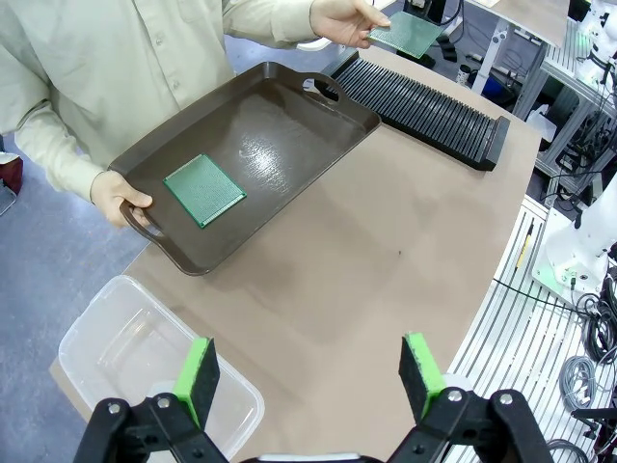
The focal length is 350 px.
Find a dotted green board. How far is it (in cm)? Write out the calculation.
Pixel: (204, 190)
Endpoints: (182, 205), (224, 171)
Span in pixels = sqrt((224 - 182)^2 + (205 - 171)^2) = 54 px
Physical span: about 8.6 cm
Depth = focal length * physical span / span in pixels = 350 * 8.6 / 54 = 55.7 cm
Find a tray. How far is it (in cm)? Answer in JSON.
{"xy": [275, 134], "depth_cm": 58.2}
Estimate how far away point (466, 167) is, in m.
0.729
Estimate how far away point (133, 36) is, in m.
0.459
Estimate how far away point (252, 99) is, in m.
0.629
